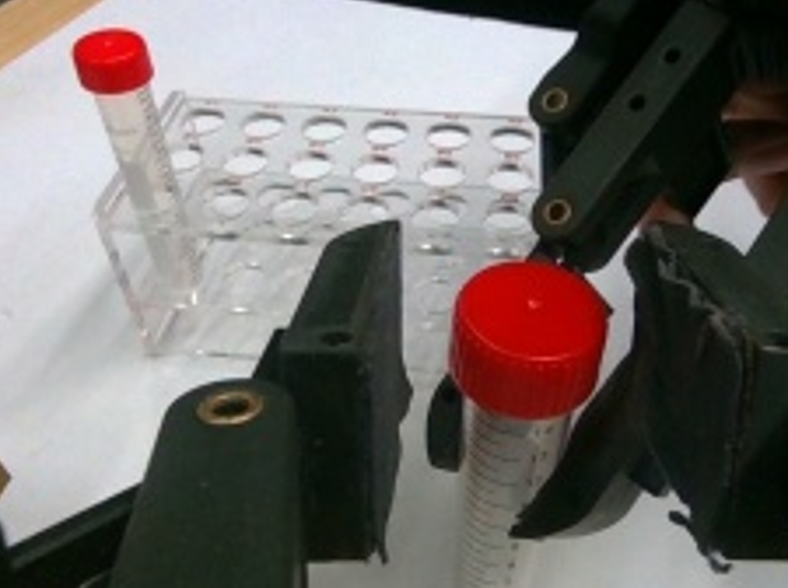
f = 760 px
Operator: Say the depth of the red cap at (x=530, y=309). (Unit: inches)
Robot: Roughly 4.1 in.
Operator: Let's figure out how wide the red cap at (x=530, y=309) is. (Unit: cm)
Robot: Roughly 2.0 cm.
